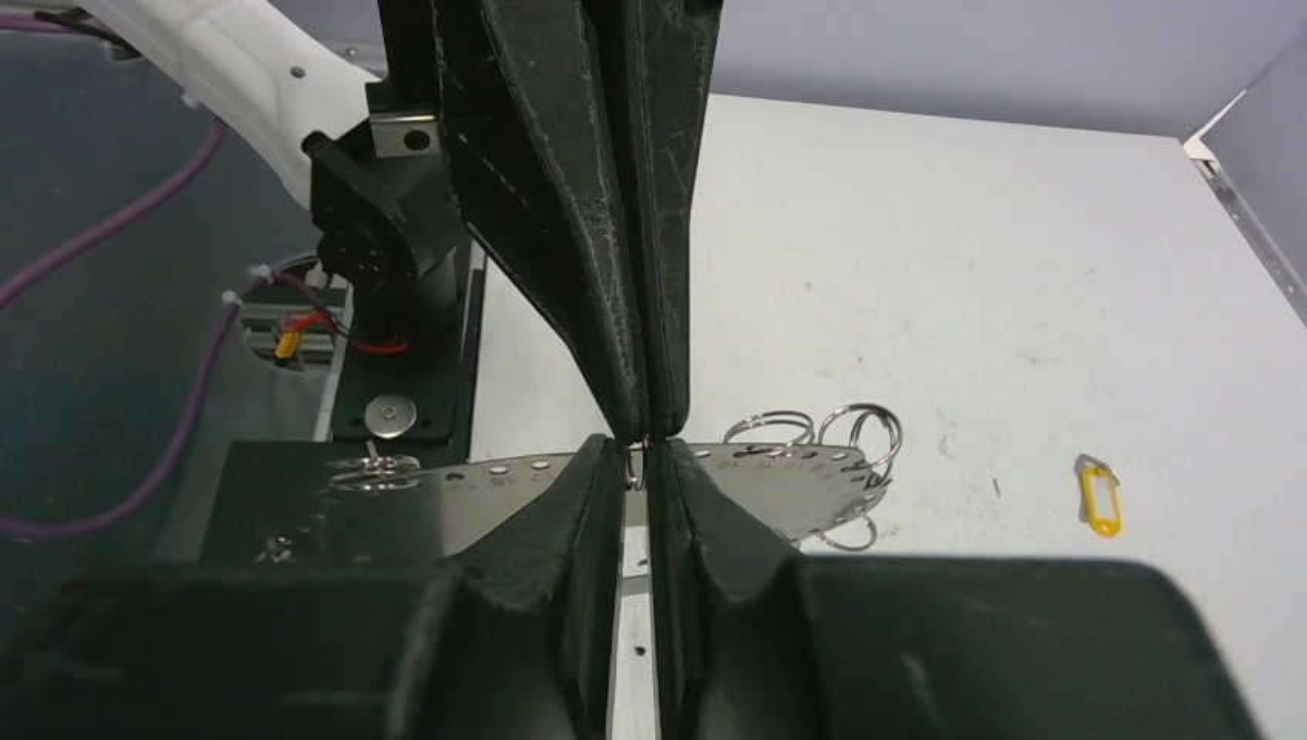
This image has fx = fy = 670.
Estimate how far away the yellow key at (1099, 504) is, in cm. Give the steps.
Actual span ≈ 5.6 cm
Edges: (1095, 459), (1103, 537)
Span in pixels = sqrt((1103 - 1095)^2 + (537 - 459)^2) = 78 px
Distance from the camera = focal length * actual span / span in pixels = 670 * 5.6 / 78 = 48.1 cm
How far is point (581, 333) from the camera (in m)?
0.14
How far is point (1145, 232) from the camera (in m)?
0.61
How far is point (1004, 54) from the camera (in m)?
0.63
